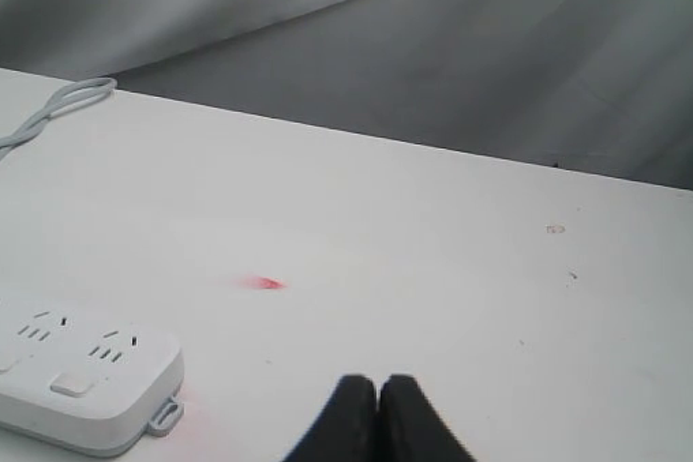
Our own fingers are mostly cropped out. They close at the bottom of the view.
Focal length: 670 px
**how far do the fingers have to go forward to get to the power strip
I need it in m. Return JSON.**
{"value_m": 0.183}

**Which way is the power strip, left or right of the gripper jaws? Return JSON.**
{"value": "left"}

